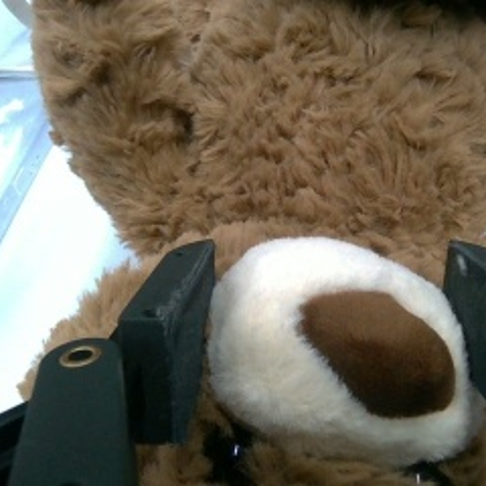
If the camera's near clipping plane were pushed steadily outward, which of the brown teddy bear or the white muzzle would get clipped first? Answer: the white muzzle
To find the brown teddy bear in a copy of this photo rotated 180 degrees, should you look on the left or right? Answer: left
If one arm comes in from the left edge of the photo and another from the right, which arm is farther from the brown teddy bear, right or left? Answer: left
